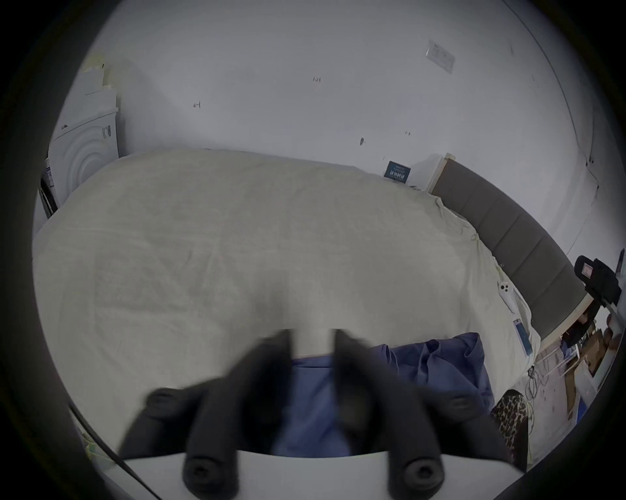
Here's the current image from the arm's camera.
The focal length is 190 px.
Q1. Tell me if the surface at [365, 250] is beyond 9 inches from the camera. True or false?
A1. true

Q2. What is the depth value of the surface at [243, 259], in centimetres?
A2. The surface at [243, 259] sits about 32.4 centimetres away.

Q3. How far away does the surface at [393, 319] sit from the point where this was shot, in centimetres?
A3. Roughly 30.7 centimetres.

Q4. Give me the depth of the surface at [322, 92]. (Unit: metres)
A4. The camera is 0.743 metres from the surface at [322, 92].

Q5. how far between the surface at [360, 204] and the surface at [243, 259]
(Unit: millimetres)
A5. Approximately 450 millimetres.

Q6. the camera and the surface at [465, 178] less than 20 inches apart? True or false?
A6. false

